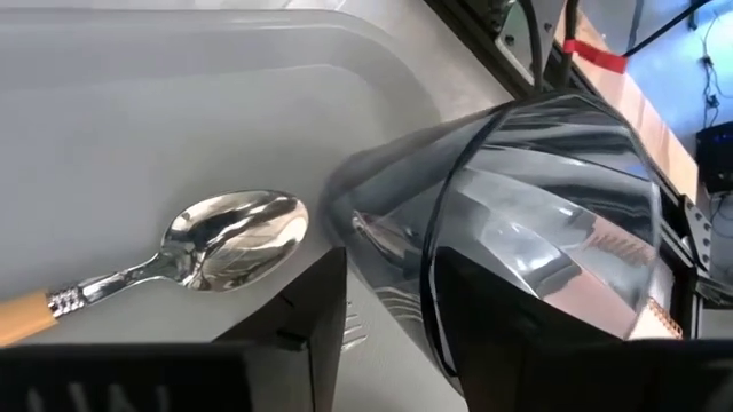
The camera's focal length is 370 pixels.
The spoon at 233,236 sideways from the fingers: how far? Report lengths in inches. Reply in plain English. The side-to-side move that centers the gripper on the spoon at 233,236 is 2.7 inches left.
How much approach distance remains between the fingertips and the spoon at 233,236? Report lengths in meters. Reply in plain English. The along-axis distance from the fingertips to the spoon at 233,236 works out to 0.050 meters.
